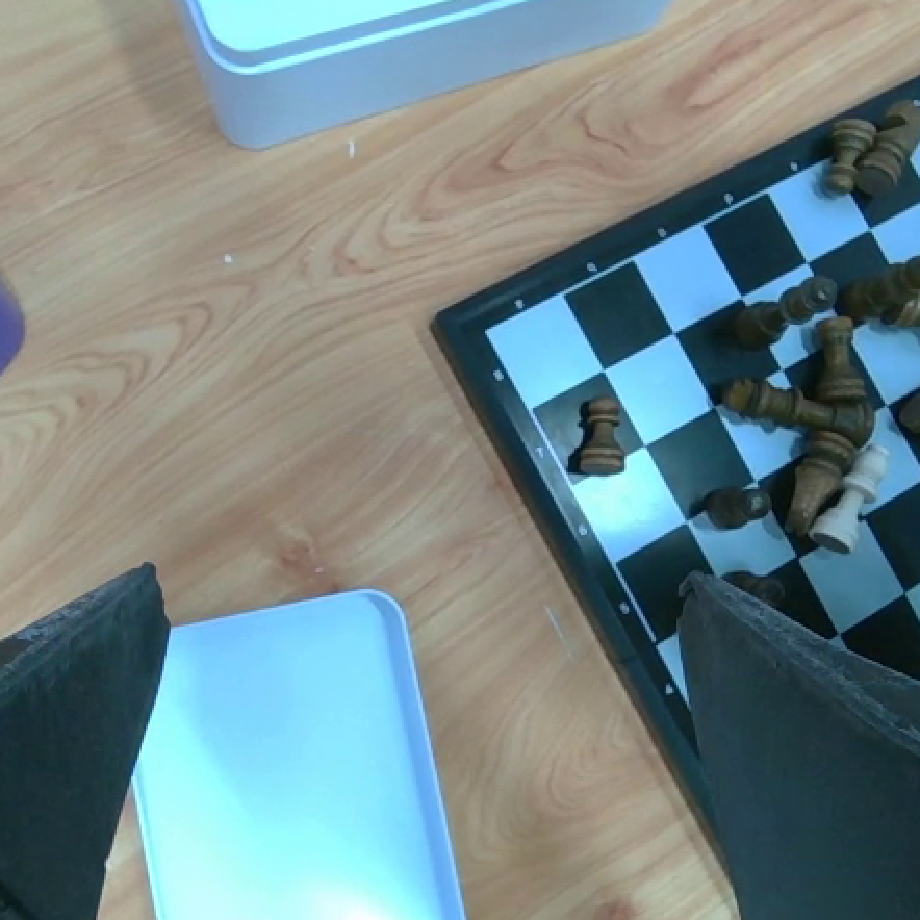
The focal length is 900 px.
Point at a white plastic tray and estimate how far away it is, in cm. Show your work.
Location: (300, 866)
Opposite edges: (143, 832), (435, 778)
Span in pixels = sqrt((435 - 143)^2 + (832 - 778)^2) = 297 px
Physical span: about 10.2 cm
Distance from the camera = focal length * physical span / span in pixels = 900 * 10.2 / 297 = 30.9 cm
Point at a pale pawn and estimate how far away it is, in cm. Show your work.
Location: (833, 529)
Opposite edges: (824, 548), (887, 450)
Span in pixels = sqrt((887 - 824)^2 + (548 - 450)^2) = 117 px
Physical span: about 4.5 cm
Distance from the camera = focal length * physical span / span in pixels = 900 * 4.5 / 117 = 34.6 cm
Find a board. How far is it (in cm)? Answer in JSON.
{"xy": [606, 321], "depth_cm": 33.4}
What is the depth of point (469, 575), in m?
0.333
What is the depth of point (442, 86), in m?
0.345
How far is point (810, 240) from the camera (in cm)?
34.9
